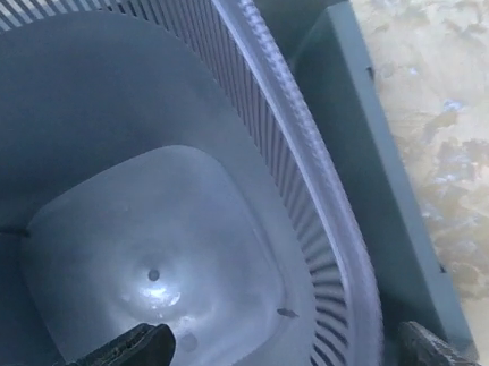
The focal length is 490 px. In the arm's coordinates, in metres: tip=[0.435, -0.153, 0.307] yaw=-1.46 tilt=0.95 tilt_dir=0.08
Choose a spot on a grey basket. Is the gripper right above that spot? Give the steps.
Grey basket: pixel (100, 180)
Where the gripper would land: (280, 314)
Offset right in the image ≈ -0.157 m
Offset up in the image ≈ 0.114 m
Image right, in the arm's axes = (cos(yaw), sin(yaw)) = (cos(-1.46), sin(-1.46)) = (0.111, -0.994)
Image up, in the arm's axes = (-sin(yaw), cos(yaw)) = (0.994, 0.111)
Move = offset right × image right + offset up × image up = -0.157 × (0.111, -0.994) + 0.114 × (0.994, 0.111) = (0.096, 0.169) m
Goal = tip + move = (0.435, -0.153) + (0.096, 0.169) = (0.531, 0.016) m
Distance to move = √(0.096² + 0.169²) = 0.194 m
Lined up (within 0.02 m)? 0.194 ≥ 0.02, so no
